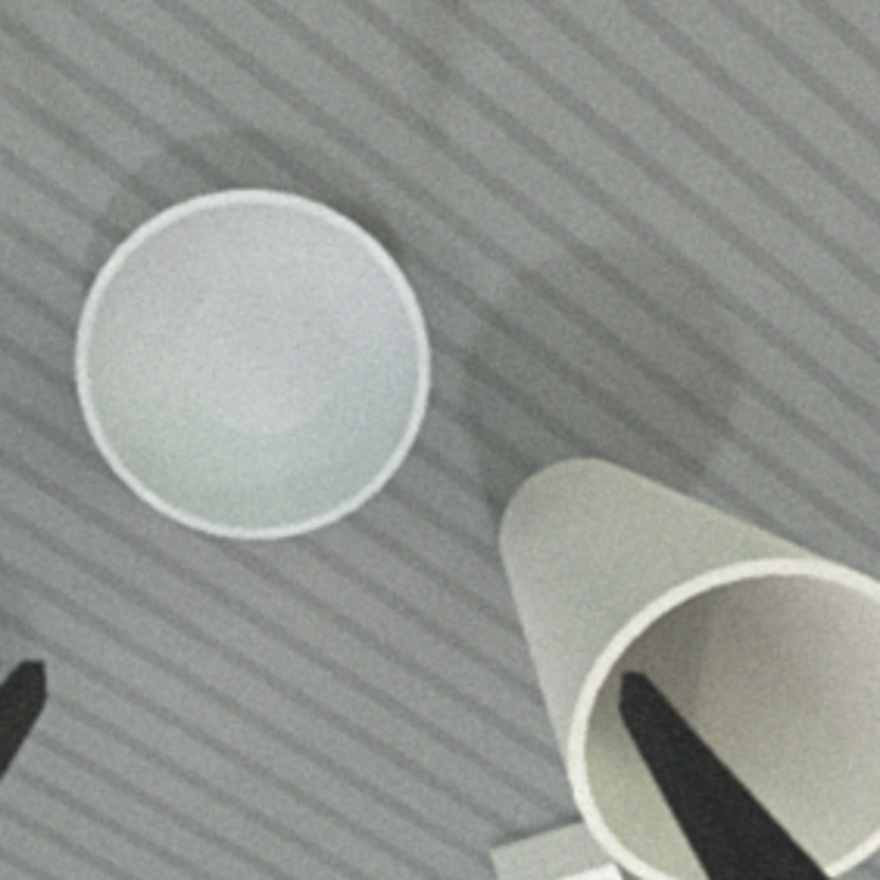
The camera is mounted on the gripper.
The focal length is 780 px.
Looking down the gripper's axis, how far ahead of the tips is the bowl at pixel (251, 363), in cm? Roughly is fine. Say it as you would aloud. Fifteen centimetres
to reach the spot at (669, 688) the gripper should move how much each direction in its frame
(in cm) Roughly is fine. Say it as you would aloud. Nine centimetres right / seven centimetres down / ten centimetres forward
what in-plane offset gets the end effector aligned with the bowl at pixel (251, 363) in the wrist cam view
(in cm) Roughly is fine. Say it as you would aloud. Three centimetres left / two centimetres up
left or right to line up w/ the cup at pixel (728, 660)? Right
